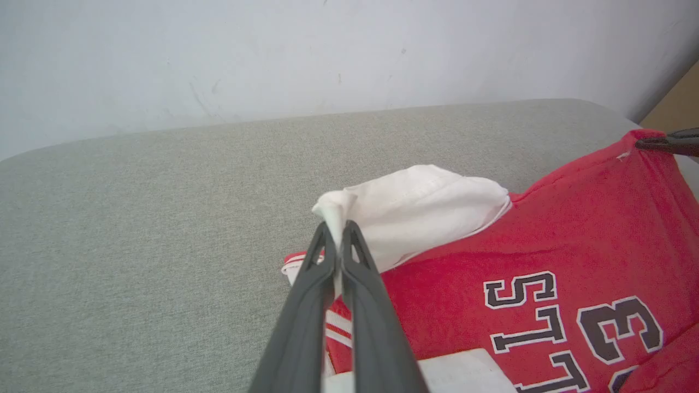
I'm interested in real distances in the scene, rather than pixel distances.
Euclidean distance the spot at (639, 289) to the spot at (543, 239) = 0.09 m
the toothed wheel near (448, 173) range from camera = No toothed wheel in view
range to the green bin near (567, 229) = Not visible
Euclidean the spot at (107, 27)–the spot at (231, 162) = 0.32 m
